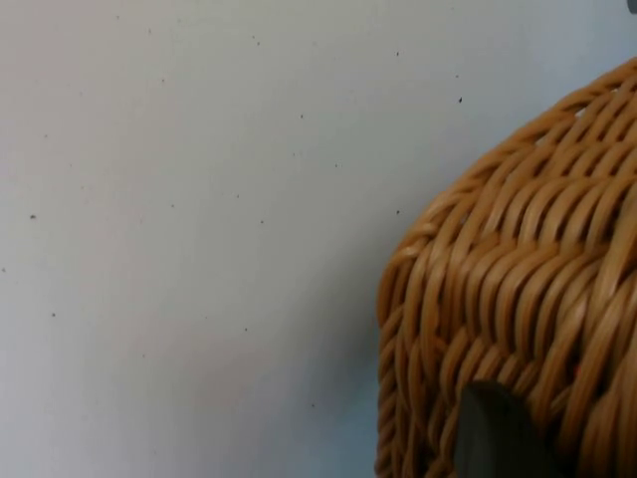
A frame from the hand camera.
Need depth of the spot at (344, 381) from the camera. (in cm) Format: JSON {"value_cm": 28.1}
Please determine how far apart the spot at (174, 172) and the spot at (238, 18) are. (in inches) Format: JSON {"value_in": 2.1}
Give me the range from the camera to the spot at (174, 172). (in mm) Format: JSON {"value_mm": 186}
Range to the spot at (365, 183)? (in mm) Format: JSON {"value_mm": 261}
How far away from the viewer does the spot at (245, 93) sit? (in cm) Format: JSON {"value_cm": 20.1}
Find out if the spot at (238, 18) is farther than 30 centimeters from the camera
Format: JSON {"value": false}
